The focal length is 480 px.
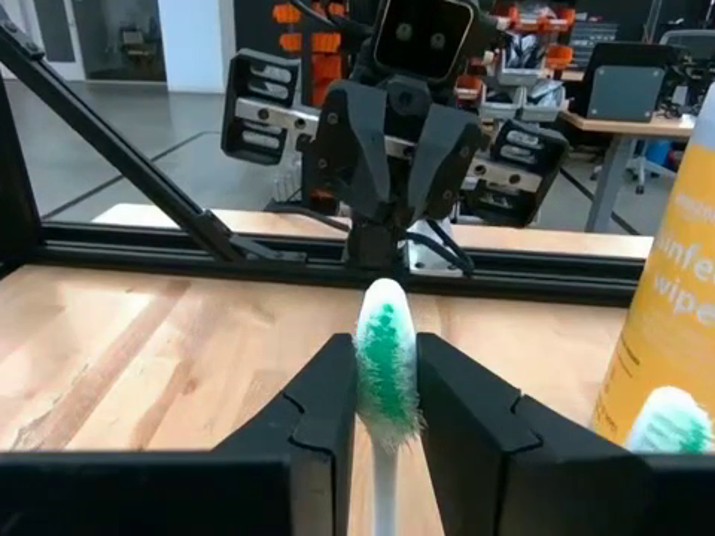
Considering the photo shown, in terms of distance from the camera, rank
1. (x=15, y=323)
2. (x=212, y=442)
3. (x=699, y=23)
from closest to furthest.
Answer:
(x=212, y=442), (x=15, y=323), (x=699, y=23)

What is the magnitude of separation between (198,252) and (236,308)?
8.8cm

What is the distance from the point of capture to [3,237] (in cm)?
44.9

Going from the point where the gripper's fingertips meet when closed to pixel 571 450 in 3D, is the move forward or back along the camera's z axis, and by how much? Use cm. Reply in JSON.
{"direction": "back", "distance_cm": 5.1}

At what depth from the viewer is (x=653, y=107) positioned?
1832mm

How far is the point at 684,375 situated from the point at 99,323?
0.39m

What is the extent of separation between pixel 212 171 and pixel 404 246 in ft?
9.91

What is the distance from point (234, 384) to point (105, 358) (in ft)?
0.34

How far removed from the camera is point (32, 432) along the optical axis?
0.915 feet

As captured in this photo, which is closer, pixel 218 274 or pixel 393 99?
pixel 393 99

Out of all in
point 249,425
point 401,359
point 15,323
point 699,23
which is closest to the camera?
point 249,425

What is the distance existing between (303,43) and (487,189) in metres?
2.19

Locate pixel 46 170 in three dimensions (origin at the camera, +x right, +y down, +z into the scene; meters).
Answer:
(-2.172, -0.682, 3.233)

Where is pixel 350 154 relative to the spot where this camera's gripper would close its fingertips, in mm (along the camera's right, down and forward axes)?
(-9, -75, 128)

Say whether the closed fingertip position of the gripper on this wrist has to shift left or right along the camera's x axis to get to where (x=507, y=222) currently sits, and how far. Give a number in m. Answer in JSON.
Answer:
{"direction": "right", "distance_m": 0.082}

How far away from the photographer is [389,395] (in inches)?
3.87

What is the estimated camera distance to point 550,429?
64 mm

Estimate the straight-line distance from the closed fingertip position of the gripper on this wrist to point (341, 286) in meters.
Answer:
0.34

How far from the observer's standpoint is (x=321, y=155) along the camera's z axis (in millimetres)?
247

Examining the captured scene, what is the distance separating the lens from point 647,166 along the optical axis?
3.67 m

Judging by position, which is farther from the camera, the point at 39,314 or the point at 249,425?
the point at 39,314

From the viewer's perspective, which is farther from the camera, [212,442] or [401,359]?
[212,442]

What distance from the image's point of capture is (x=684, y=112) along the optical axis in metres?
2.02

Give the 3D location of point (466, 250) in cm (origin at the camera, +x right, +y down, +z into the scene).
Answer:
(11.1, -1.7, 49.7)

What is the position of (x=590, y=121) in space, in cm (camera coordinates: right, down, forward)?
(87.1, -54.9, 183.8)

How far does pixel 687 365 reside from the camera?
0.724ft

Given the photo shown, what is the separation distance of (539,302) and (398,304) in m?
0.37
